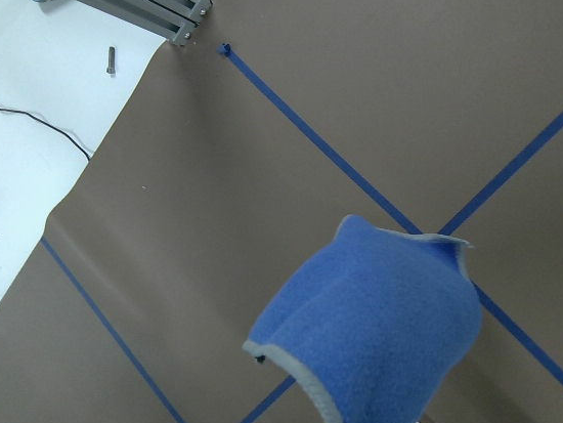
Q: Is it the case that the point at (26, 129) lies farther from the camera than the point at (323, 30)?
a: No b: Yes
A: b: Yes
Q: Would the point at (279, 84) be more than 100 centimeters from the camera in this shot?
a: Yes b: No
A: b: No
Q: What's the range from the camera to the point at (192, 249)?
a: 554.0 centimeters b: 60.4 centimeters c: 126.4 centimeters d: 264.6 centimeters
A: b: 60.4 centimeters
